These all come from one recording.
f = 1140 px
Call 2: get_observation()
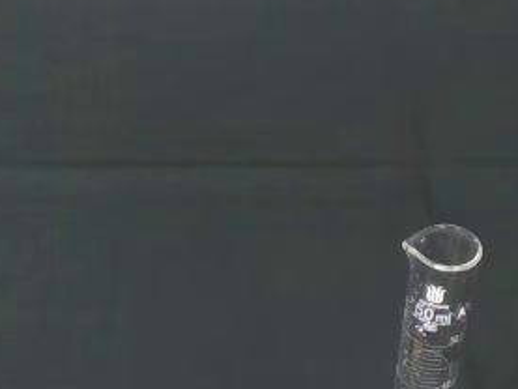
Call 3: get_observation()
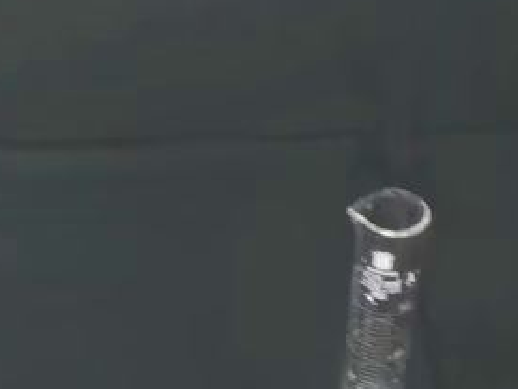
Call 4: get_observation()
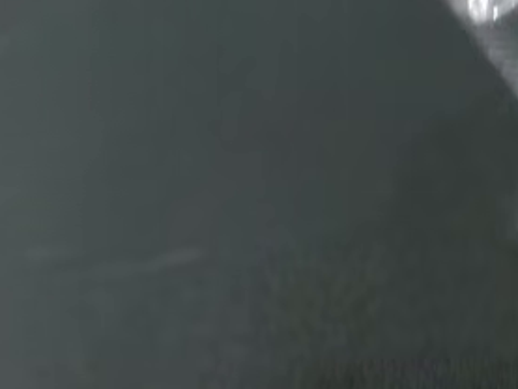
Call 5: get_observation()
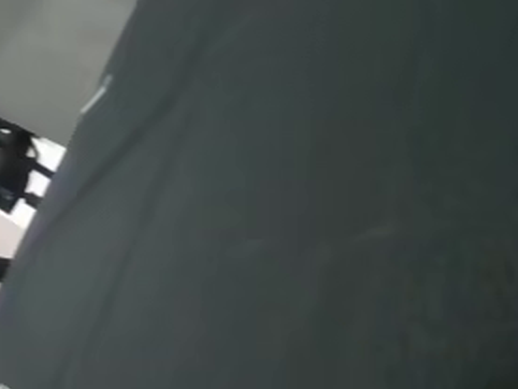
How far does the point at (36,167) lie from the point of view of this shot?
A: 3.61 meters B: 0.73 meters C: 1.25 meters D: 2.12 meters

A

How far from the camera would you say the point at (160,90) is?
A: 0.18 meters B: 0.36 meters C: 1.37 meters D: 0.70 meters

D

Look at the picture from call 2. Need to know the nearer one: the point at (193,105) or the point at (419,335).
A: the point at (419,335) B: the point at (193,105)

A

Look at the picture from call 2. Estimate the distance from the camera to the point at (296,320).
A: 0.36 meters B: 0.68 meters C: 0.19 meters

B

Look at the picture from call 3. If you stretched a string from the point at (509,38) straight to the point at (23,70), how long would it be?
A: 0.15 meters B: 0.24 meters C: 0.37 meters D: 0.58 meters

C

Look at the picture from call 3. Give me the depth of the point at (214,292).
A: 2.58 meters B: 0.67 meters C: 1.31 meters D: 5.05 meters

B

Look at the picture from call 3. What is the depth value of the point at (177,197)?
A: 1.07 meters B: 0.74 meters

B

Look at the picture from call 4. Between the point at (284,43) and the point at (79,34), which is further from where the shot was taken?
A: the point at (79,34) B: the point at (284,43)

A

